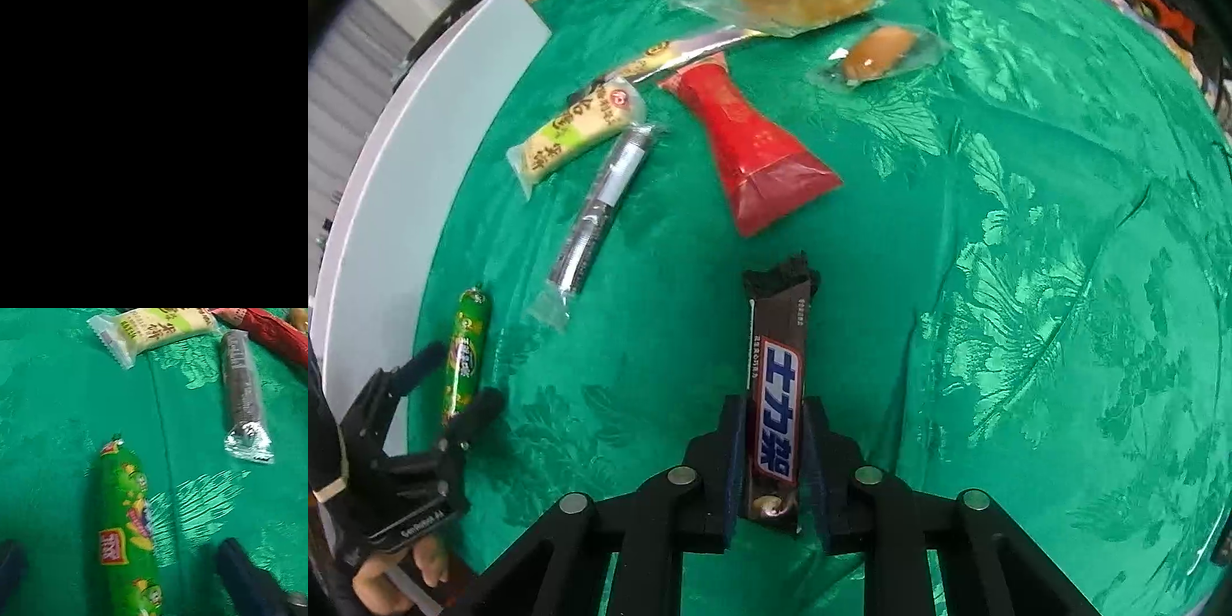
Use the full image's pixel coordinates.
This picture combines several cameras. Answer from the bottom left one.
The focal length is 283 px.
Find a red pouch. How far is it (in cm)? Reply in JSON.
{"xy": [288, 339], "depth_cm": 18.7}
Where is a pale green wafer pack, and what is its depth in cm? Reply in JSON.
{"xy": [154, 330], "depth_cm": 17.5}
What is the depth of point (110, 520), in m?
0.110
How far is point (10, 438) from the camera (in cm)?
14.9
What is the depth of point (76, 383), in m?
0.171
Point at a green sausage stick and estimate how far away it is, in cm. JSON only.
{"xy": [128, 553], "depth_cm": 10.2}
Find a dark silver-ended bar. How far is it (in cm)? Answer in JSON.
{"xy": [242, 380], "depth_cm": 16.5}
